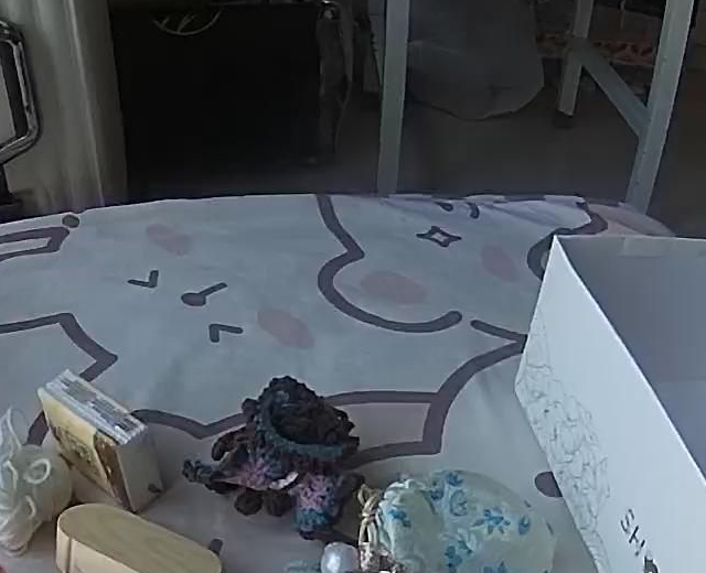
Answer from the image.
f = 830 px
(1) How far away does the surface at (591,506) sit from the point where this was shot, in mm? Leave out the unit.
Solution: 423
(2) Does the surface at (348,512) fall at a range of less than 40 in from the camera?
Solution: Yes
